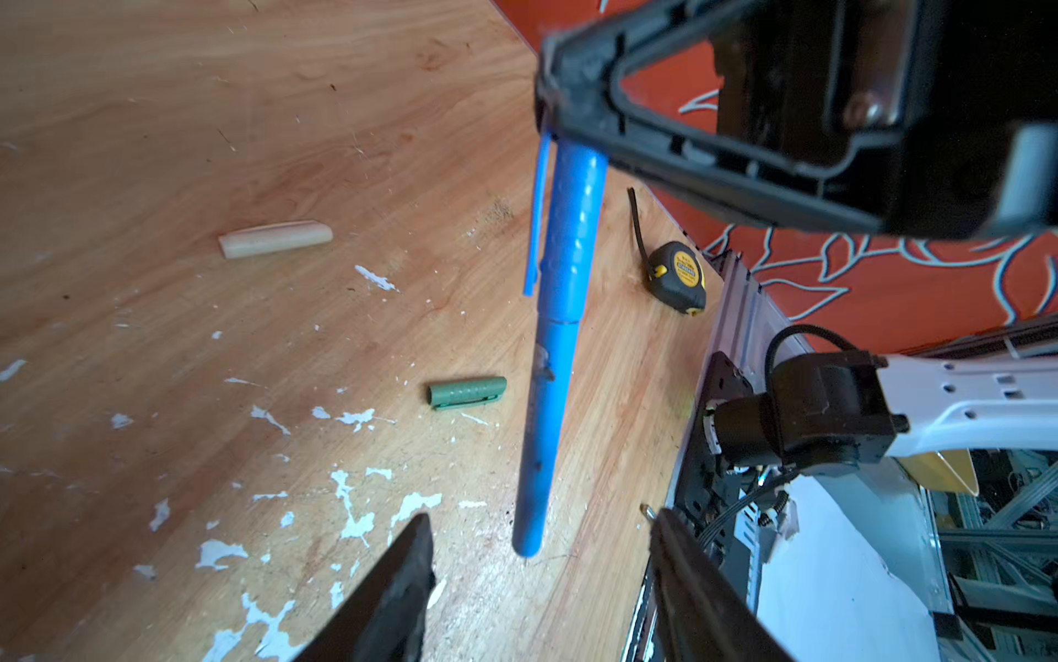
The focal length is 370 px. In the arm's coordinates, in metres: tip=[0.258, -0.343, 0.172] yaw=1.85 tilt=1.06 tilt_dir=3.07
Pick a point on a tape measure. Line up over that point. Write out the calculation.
Tape measure: at (674, 270)
Where the gripper would land: (392, 534)
Gap right in the image ≈ 0.255 m
Gap up in the image ≈ 0.239 m
Image right, in the arm's axes = (cos(yaw), sin(yaw)) = (cos(1.85), sin(1.85)) = (-0.276, 0.961)
Image up, in the arm's axes = (-sin(yaw), cos(yaw)) = (-0.961, -0.276)
Move = gap right * image right + gap up * image up = 0.255 * (-0.276, 0.961) + 0.239 * (-0.961, -0.276) = (-0.300, 0.179) m
Goal = tip + move = (0.258, -0.343) + (-0.300, 0.179) = (-0.042, -0.164) m
Distance to move = sqrt((-0.300)^2 + 0.179^2) = 0.349 m
Lined up to begin with (within 0.02 m)? 0.349 >= 0.02, so no
